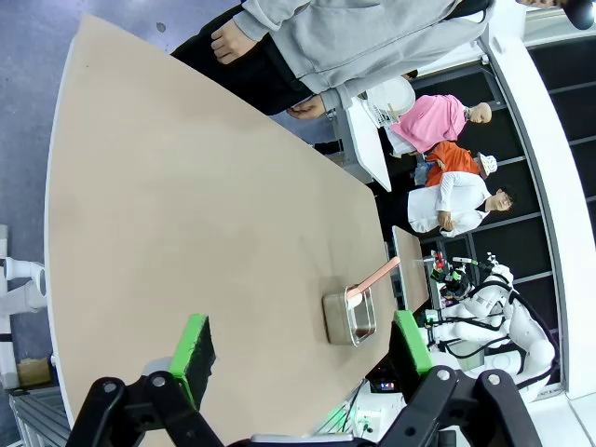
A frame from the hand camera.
> Are the camera and pixel x=485, y=57 separated by more than 180 centimetres? Yes or no?
yes
> Are the camera and pixel x=277, y=331 separated by more than 100 centimetres? Yes or no?
no
> Are the camera and pixel x=144, y=152 separated by more than 15 centimetres? Yes or no?
yes
> Are the camera and pixel x=372, y=154 separated by more than 100 centimetres? Yes or no?
yes
> Are the camera and pixel x=383, y=287 separated by more than 150 centimetres? Yes or no?
no
